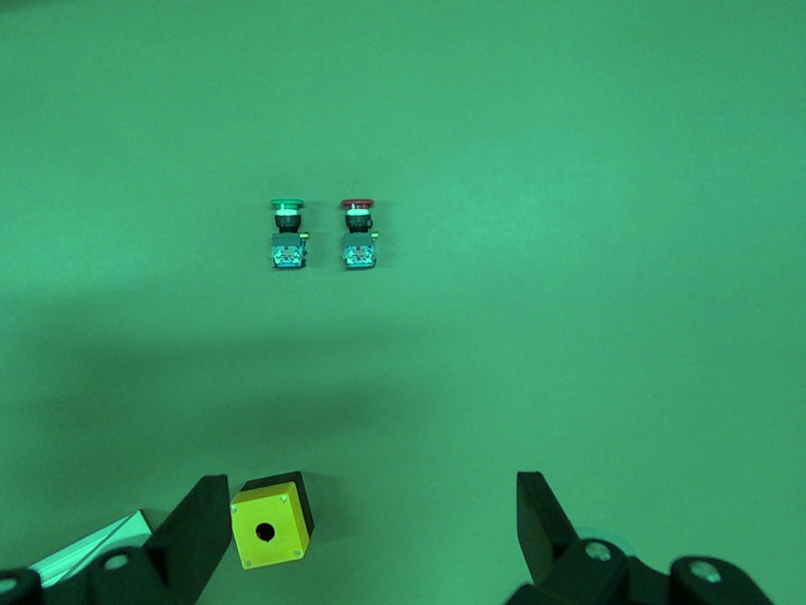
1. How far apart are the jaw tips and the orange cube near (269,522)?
Distance is 44.4cm.
